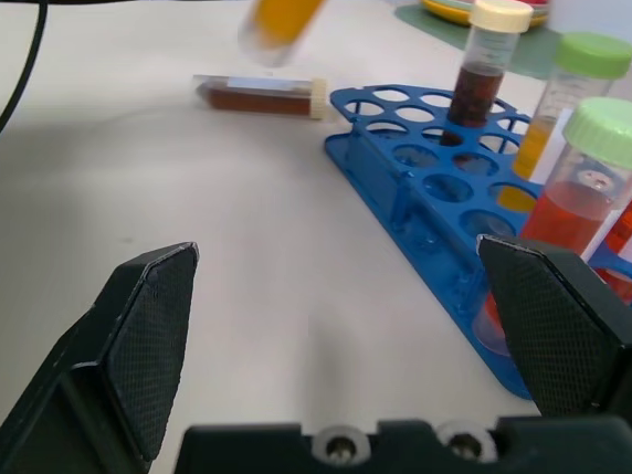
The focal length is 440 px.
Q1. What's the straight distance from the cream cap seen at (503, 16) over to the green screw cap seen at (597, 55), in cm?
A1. Approx. 6.9 cm.

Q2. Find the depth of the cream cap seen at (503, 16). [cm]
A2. Approx. 24.9 cm.

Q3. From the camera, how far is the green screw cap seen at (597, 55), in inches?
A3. Approx. 7.9 in.

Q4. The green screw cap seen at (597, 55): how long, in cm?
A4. Approx. 3.5 cm.

